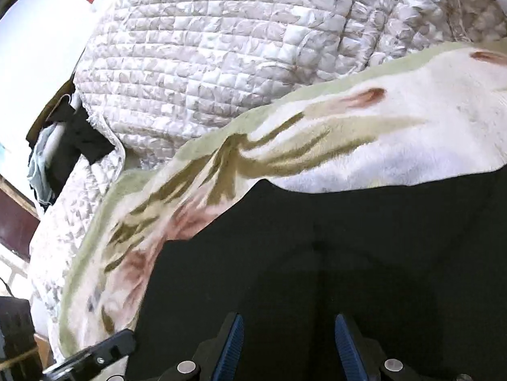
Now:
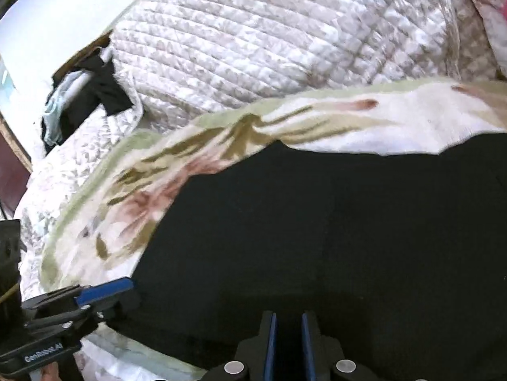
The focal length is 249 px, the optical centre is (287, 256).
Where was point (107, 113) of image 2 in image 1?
[90, 162]
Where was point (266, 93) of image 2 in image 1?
[249, 102]
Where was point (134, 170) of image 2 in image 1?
[124, 225]
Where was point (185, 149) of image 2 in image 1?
[172, 191]
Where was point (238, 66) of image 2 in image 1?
[209, 80]
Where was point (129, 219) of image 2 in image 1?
[129, 285]
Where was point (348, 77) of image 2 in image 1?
[340, 62]
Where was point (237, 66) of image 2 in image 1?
[208, 80]
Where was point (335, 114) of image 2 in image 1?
[334, 120]
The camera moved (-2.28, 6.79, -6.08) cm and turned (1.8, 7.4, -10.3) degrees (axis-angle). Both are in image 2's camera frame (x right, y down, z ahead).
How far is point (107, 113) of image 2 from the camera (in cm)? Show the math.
Same point in image 1: (90, 162)
Lens distortion: too large to triangulate
Depth ≈ 46.1 cm
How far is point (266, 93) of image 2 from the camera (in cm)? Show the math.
Same point in image 1: (249, 102)
Lens distortion: too large to triangulate
Depth ≈ 43.5 cm
